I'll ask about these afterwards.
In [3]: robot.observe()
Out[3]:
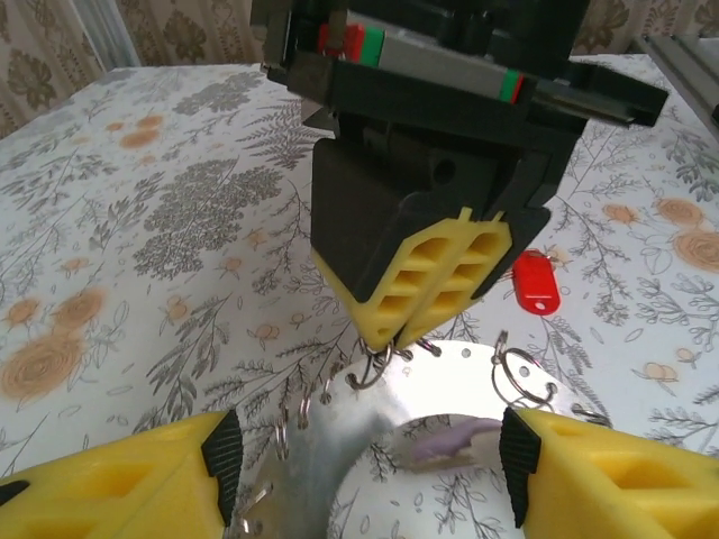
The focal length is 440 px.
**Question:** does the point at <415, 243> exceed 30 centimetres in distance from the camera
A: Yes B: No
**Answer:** B

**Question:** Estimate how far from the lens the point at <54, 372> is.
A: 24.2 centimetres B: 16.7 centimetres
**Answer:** A

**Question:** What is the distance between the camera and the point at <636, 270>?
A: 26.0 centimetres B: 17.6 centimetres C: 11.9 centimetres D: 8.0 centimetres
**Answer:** A

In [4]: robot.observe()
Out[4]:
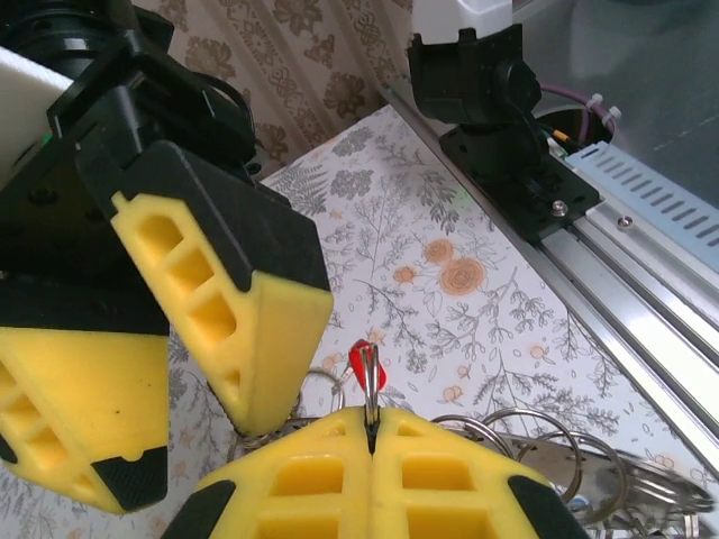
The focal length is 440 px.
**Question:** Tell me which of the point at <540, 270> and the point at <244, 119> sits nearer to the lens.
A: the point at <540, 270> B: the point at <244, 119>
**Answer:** B

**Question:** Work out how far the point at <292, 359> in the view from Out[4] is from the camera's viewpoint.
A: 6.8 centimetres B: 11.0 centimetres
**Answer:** B

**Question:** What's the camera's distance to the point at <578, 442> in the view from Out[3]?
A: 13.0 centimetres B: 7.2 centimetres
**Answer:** B

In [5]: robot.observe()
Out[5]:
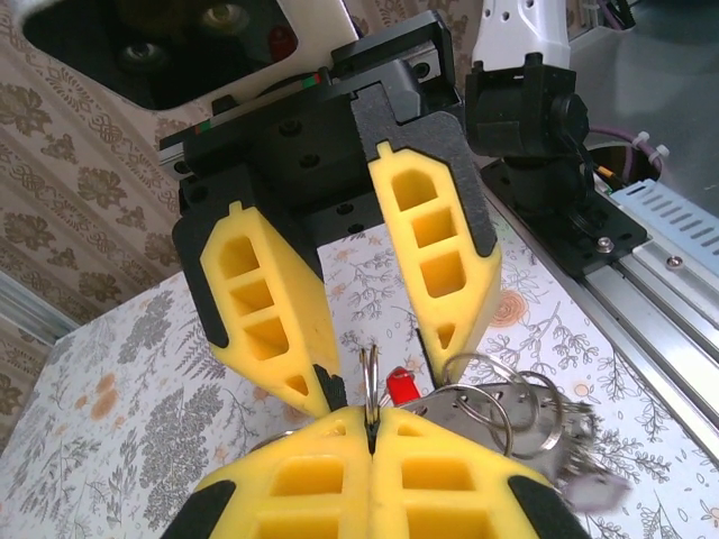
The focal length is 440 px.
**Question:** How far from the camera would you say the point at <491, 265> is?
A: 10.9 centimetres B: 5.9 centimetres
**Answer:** A

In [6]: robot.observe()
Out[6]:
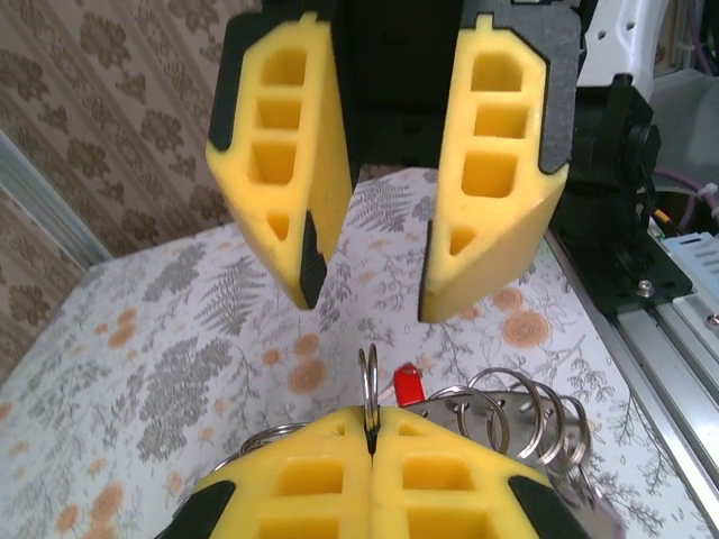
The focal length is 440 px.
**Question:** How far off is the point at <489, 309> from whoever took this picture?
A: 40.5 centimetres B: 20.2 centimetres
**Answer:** A

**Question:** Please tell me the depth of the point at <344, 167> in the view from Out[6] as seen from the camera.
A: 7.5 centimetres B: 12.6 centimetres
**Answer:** B

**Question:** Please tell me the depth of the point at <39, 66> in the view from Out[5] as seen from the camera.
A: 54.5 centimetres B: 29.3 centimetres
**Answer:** A

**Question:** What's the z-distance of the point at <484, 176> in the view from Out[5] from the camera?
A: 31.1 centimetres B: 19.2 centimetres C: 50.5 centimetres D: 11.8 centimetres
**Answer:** C

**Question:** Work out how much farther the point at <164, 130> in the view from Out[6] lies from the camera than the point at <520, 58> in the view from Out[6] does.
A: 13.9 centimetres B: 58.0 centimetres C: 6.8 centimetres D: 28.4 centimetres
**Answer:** B

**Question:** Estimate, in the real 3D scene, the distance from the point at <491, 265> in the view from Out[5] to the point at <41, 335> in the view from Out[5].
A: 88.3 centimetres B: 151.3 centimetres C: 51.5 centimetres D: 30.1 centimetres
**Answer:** A

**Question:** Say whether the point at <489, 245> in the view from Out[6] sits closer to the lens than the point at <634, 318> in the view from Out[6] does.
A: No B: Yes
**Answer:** B

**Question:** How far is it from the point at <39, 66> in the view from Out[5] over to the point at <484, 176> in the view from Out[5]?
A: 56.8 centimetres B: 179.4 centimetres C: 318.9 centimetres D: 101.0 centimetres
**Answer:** A

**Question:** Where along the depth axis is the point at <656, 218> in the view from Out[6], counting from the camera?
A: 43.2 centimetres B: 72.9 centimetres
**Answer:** A

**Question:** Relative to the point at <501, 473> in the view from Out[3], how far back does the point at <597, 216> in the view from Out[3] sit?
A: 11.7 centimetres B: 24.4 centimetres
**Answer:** A

